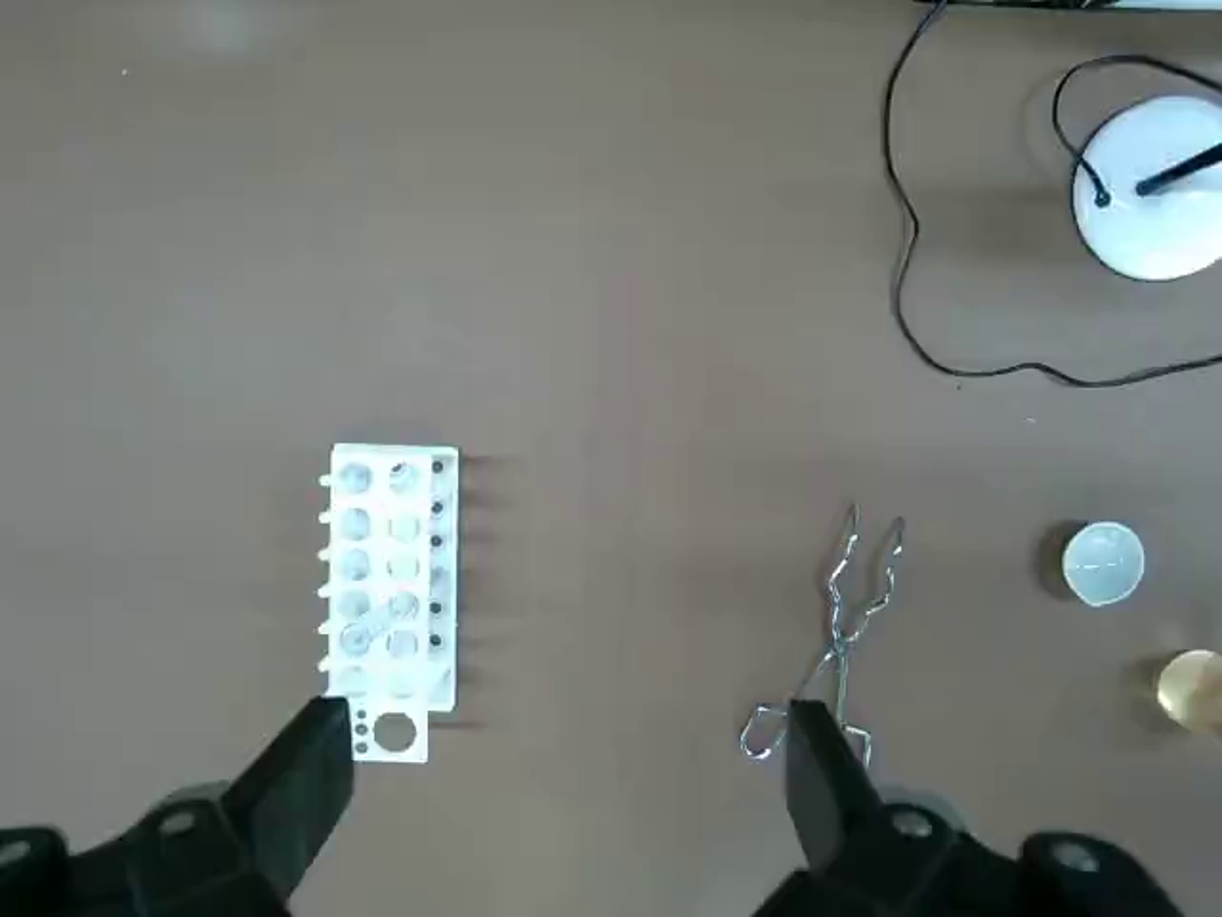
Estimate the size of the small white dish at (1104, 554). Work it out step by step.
Real span ≈ 6.5 cm
Opposite edges: (1074, 592), (1133, 534)
Apparent span = √((1133 - 1074)² + (592 - 534)²) = 83 px
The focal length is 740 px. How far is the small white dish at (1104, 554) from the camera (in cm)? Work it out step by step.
Depth = focal length × real span / apparent span = 740 × 6.5 / 83 = 58.0 cm
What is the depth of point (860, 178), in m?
0.59
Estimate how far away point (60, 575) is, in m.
0.61
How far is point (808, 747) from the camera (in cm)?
11.9
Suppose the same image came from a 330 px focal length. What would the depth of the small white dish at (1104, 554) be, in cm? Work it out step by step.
Depth = focal length × real span / apparent span = 330 × 6.5 / 83 = 25.8 cm
